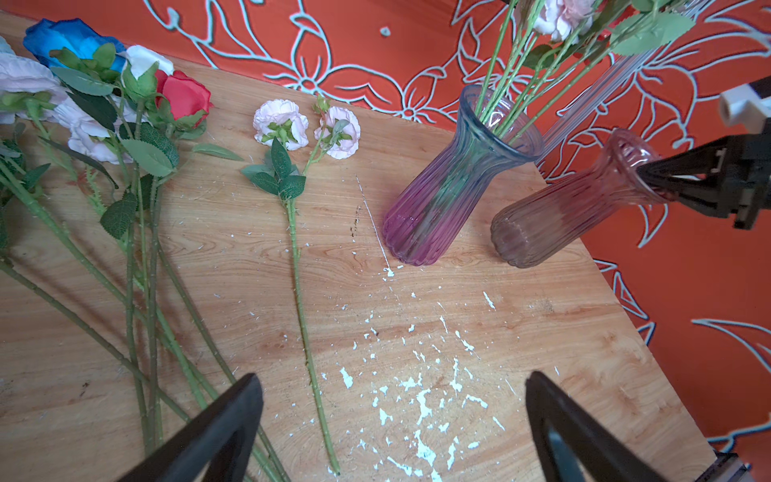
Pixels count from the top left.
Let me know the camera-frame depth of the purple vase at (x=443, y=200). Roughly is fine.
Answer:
325 millimetres
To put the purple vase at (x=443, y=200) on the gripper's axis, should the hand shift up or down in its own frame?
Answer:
Down
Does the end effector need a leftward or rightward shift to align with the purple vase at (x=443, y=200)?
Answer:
Right
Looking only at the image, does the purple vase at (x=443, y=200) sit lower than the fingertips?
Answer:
No
